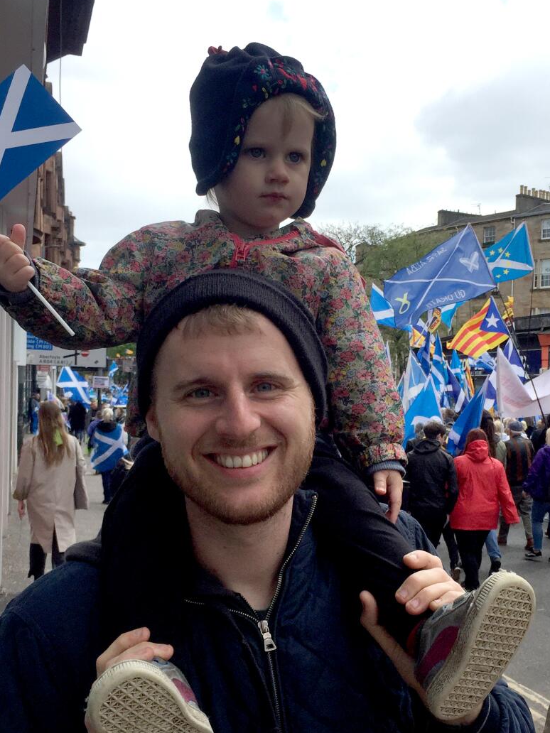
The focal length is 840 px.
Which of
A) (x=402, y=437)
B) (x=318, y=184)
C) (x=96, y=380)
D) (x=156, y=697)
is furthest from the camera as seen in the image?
(x=96, y=380)

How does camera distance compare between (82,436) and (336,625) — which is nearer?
(336,625)

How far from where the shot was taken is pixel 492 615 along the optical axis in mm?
1287

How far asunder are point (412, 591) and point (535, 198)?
2099 inches

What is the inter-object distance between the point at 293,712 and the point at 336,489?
46cm

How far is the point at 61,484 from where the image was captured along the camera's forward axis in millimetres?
8159

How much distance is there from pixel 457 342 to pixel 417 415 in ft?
14.3

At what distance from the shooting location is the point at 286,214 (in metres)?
2.24

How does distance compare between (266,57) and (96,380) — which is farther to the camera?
(96,380)

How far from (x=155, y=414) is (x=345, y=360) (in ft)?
1.99

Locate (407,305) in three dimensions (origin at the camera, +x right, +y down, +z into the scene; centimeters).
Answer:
(217, -100, 1366)

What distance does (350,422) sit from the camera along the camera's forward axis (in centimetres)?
200

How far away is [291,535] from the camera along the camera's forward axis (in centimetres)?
159

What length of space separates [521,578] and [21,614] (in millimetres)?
834

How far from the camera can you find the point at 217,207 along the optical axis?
92.2 inches

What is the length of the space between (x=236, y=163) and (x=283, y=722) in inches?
55.3

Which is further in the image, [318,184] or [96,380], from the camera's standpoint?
[96,380]

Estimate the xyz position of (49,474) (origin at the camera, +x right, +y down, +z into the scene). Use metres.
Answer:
(-2.18, 1.04, 8.14)

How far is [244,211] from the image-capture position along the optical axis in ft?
7.27

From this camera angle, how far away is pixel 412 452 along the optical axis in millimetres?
9806

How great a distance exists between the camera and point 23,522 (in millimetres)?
15024

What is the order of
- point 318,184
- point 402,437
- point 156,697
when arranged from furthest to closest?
point 318,184, point 402,437, point 156,697

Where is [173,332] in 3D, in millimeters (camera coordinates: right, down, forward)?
(-185, -61, 1552)
